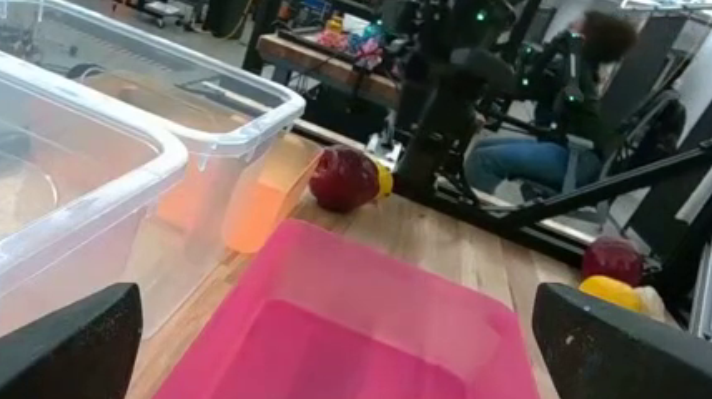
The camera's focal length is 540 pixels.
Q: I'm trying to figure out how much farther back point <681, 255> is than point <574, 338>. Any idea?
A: 64.8 centimetres.
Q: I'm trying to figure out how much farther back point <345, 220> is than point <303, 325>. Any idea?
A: 21.2 centimetres.
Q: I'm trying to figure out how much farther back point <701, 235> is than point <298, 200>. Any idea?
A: 12.7 centimetres.
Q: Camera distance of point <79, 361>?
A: 7.7 centimetres.
